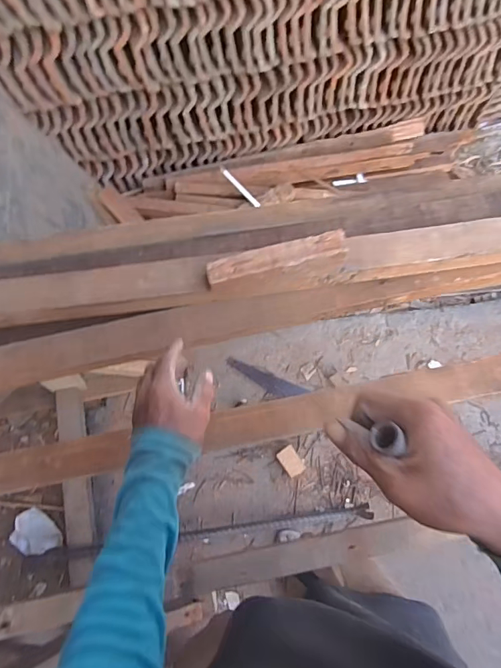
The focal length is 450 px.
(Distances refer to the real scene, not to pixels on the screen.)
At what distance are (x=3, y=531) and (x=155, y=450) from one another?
3.760 feet

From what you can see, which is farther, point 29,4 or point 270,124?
point 270,124

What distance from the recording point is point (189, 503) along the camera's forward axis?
1330mm

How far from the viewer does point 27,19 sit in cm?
110.3

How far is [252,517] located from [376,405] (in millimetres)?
1115

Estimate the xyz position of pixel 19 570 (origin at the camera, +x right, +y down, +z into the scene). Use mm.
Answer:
(-659, 675, 1257)

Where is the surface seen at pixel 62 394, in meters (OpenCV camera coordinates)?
(-0.584, 0.190, 1.390)

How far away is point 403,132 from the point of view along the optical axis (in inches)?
67.26

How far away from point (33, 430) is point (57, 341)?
0.876 metres

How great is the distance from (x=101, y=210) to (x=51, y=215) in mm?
248

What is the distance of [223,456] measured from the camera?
1377 mm

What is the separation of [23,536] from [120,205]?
105.3cm

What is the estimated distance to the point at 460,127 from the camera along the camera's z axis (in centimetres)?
181.1

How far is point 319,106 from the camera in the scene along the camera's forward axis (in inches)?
61.52

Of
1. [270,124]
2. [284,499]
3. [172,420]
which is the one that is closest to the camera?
[172,420]

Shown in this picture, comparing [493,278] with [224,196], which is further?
[224,196]

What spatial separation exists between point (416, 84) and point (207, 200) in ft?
2.649

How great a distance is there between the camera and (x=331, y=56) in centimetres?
139.1

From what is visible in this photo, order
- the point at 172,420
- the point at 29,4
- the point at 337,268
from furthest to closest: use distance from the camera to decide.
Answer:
the point at 29,4, the point at 337,268, the point at 172,420

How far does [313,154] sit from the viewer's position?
5.401 feet

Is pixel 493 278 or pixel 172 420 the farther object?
pixel 493 278

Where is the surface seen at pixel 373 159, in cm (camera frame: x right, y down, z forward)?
(44.9, -63.6, 168.5)

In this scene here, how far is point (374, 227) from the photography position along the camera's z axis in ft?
2.421
